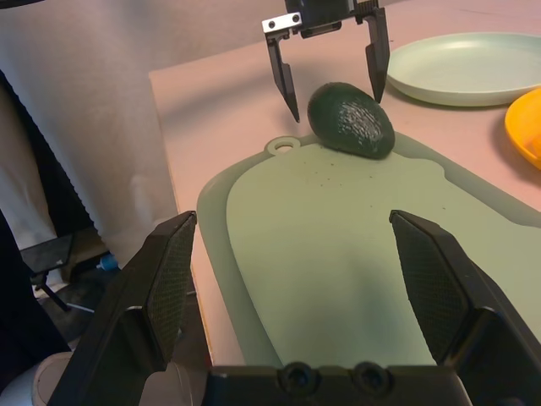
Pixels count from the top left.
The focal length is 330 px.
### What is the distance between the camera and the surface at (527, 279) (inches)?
7.6 in

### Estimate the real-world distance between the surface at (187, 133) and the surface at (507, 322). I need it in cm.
41.0 cm

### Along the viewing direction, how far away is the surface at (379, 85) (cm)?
30.8 cm

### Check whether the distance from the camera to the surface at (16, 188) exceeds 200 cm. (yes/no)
no

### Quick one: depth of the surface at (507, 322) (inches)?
2.8 in

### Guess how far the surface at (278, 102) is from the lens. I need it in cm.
45.5 cm

